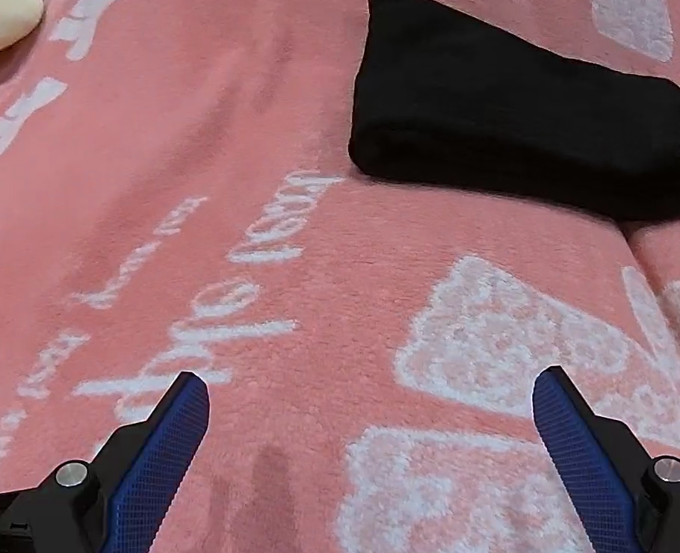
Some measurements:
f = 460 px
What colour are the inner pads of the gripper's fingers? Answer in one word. Blue
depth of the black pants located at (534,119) 27.2 centimetres.
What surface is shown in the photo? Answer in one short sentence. It is a soft, fuzzy pink blanket with white patterns and lettering.
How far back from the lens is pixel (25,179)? 29.7 centimetres.
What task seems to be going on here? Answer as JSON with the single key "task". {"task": "folding or picking up a piece of dark cloth"}
